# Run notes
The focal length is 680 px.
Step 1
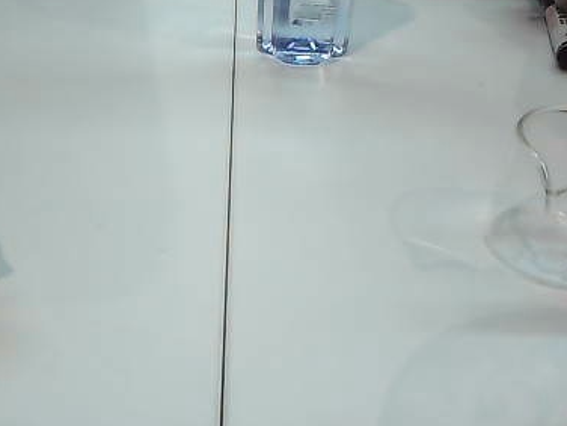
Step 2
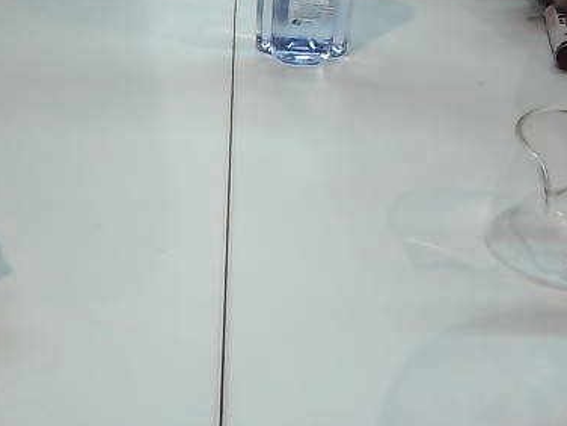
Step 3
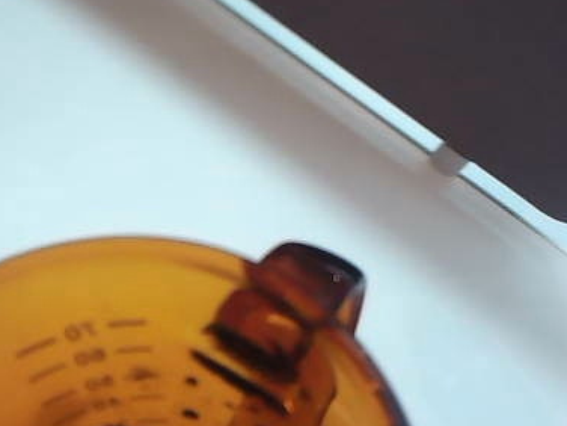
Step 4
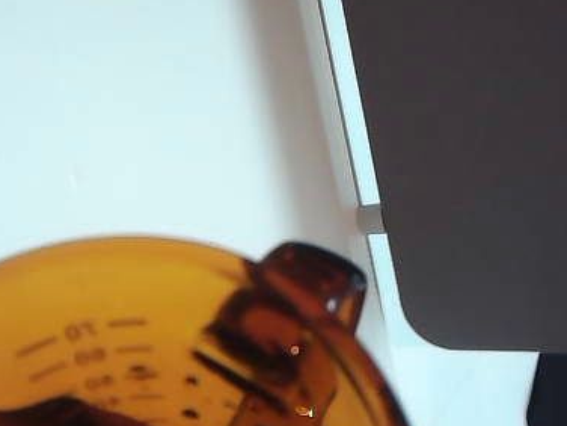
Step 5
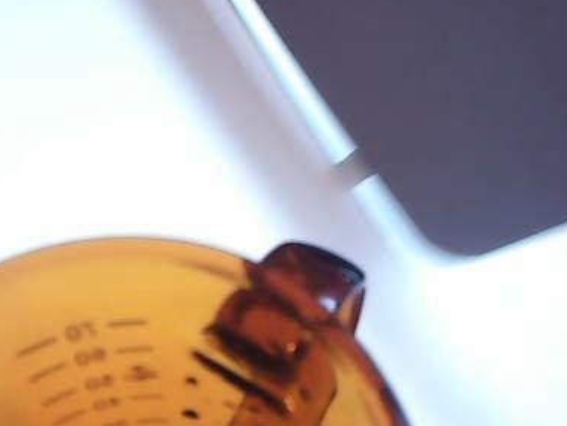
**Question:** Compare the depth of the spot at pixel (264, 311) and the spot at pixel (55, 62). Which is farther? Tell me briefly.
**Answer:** I think the spot at pixel (55, 62).

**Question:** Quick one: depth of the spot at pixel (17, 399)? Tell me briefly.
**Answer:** 7.6 cm, roughly.

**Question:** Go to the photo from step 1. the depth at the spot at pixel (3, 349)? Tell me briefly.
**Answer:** About 24.9 cm.

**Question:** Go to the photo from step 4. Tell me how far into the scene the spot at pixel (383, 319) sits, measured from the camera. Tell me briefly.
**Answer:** 55.4 cm, roughly.

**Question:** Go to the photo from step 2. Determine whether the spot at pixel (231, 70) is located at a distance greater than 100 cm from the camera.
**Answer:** no

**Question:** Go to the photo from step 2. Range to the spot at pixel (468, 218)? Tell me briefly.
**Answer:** The depth is 33.5 cm.

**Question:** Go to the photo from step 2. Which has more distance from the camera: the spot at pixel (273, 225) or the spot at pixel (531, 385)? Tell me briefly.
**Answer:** The spot at pixel (273, 225) is the more distant one.

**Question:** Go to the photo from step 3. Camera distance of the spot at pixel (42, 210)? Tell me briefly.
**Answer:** It's about 33.7 cm away.

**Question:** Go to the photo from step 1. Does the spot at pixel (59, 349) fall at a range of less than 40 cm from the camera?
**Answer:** yes

